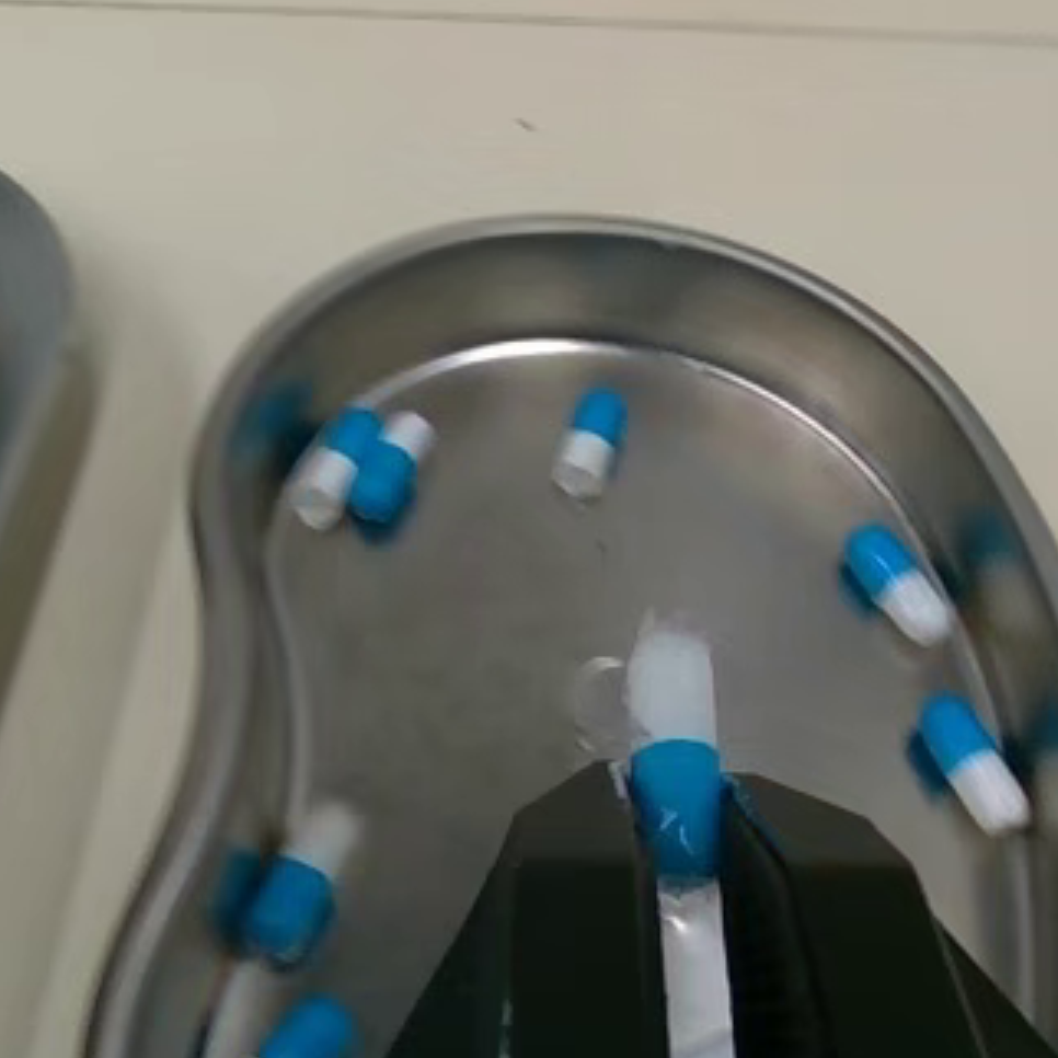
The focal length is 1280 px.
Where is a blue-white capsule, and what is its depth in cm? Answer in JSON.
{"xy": [964, 757], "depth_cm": 16.8}
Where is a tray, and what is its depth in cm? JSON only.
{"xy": [412, 678], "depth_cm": 17.9}
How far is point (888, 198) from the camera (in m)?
0.242
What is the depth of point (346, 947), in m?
0.157
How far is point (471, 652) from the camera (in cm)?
18.3
